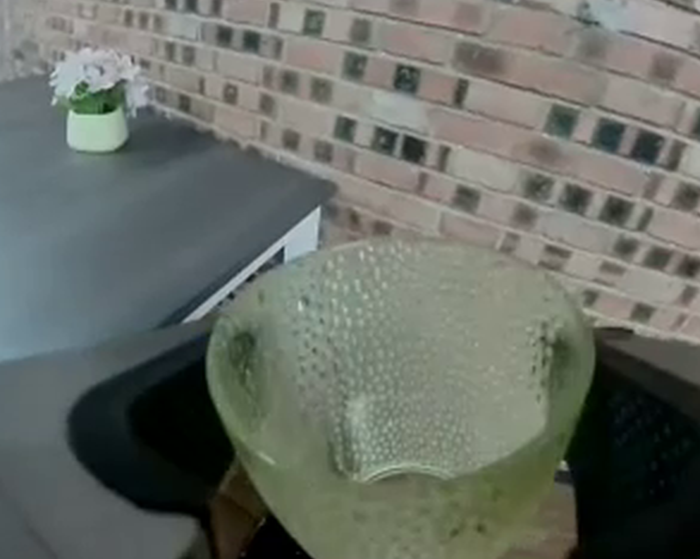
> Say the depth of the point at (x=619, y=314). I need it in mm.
Approximately 607 millimetres.
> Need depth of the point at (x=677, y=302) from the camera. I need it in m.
0.541 metres or so.
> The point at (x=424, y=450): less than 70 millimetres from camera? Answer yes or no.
no
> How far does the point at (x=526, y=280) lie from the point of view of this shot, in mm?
It's roughly 98 millimetres from the lens.
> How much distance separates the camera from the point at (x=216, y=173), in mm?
666 millimetres, roughly.
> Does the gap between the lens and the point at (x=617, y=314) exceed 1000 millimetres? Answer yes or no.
no
